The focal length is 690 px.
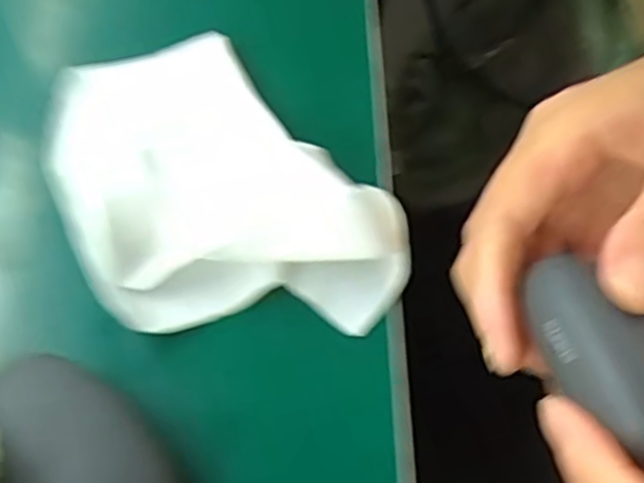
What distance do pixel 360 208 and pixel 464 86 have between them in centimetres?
101.0

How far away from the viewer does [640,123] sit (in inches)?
8.54

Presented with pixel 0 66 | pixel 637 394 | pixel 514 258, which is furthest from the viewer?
pixel 0 66

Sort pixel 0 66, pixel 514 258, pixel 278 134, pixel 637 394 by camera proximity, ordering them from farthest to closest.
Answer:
pixel 0 66
pixel 278 134
pixel 514 258
pixel 637 394

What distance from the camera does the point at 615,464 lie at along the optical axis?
171 mm

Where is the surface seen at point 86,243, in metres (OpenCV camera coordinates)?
(-0.078, 0.001, 0.220)

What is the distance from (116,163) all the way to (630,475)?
0.601 ft

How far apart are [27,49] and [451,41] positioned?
2.660ft

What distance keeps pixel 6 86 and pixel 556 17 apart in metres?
0.883

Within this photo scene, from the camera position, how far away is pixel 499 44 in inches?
45.98

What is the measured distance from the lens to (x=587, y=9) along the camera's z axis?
3.683 feet

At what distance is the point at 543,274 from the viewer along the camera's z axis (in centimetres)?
21.2

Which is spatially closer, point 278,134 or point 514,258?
point 514,258

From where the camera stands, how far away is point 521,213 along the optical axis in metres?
0.216

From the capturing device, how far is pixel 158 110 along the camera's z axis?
25.3 cm

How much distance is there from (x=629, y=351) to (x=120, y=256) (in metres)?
0.152

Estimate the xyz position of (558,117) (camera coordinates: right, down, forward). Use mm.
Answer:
(71, -38, 220)

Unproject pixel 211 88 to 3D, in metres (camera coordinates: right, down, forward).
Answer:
(-0.042, -0.057, 0.255)

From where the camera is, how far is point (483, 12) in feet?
3.881

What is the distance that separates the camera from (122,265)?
0.219 meters

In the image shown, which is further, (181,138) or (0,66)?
(0,66)

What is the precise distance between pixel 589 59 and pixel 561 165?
963 mm
